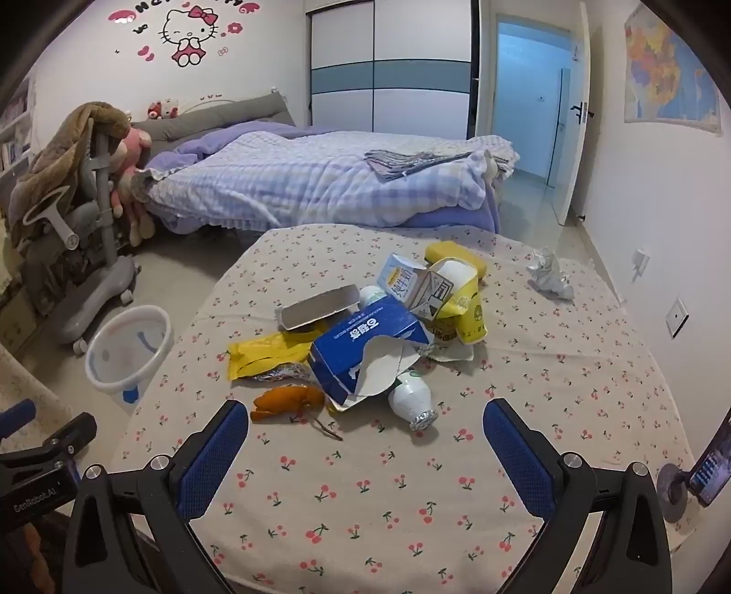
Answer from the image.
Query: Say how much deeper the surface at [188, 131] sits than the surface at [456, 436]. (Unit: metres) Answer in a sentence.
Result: Depth-wise, the surface at [188, 131] exceeds the surface at [456, 436] by 1.007 m.
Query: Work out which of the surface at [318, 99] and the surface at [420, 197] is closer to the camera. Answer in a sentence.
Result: Measured from the camera, the closer of the surface at [318, 99] and the surface at [420, 197] is the surface at [420, 197].
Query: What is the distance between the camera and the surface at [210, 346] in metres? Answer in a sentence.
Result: The surface at [210, 346] has a depth from the camera of 0.314 m.
